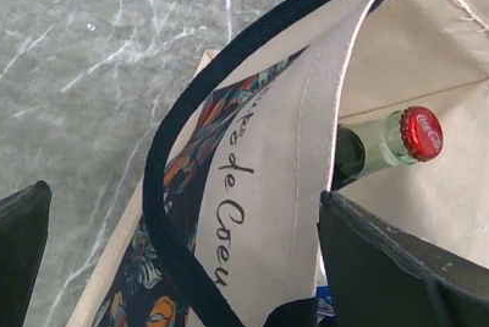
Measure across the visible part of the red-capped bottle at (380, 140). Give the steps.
Real span: about 2.5 cm
Edge pixels: (374, 120), (389, 166)
Span in the image = sqrt((389 - 374)^2 + (166 - 120)^2) = 48 px
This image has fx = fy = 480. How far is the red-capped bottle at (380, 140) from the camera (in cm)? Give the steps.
Depth = focal length * real span / span in the image = 480 * 2.5 / 48 = 25.0 cm
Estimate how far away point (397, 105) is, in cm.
41.3
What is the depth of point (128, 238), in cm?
38.4
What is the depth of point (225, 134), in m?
0.259
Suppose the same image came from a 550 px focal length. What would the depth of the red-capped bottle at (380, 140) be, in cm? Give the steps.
Depth = focal length * real span / span in the image = 550 * 2.5 / 48 = 28.6 cm
